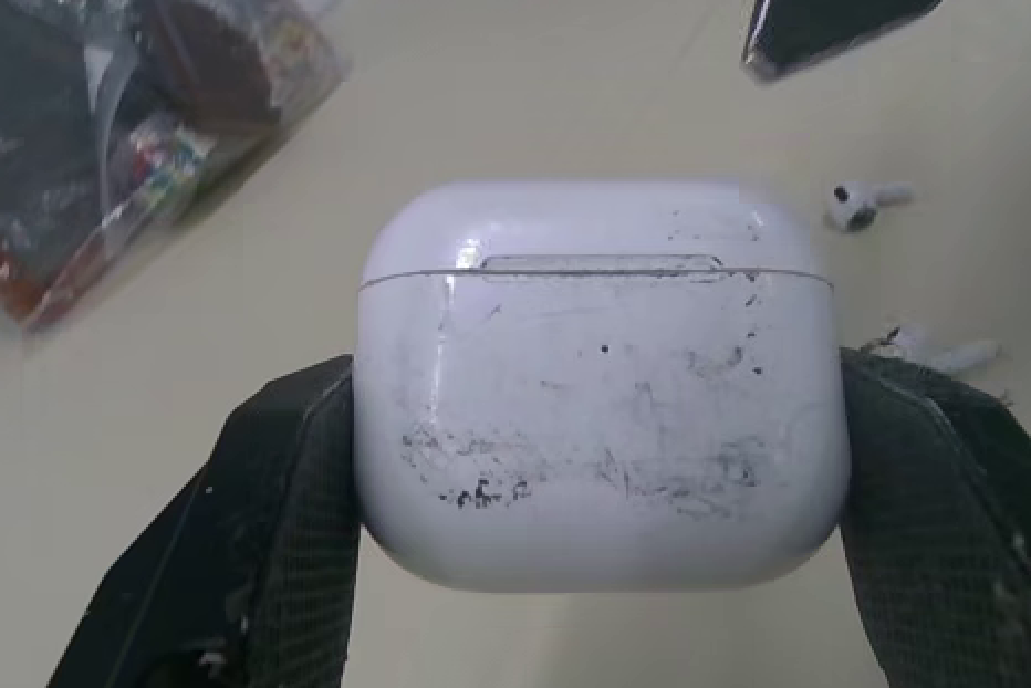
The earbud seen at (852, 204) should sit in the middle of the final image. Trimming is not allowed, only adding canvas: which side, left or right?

right

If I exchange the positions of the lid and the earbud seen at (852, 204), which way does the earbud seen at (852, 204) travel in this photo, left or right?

left

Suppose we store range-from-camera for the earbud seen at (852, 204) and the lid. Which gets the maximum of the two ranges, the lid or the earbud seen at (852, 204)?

the earbud

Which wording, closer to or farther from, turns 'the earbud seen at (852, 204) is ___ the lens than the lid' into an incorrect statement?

closer to

